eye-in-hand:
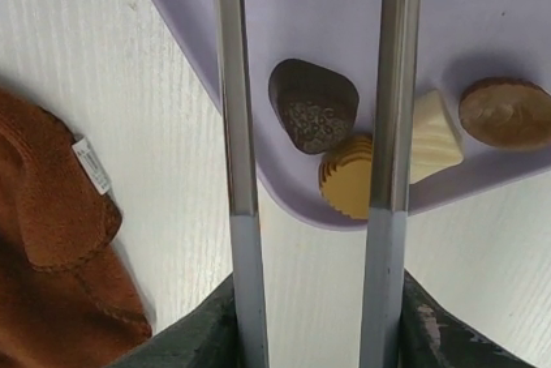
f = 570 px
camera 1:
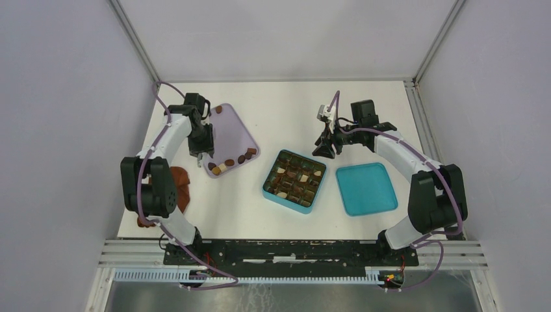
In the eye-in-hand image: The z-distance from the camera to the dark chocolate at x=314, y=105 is nineteen centimetres.
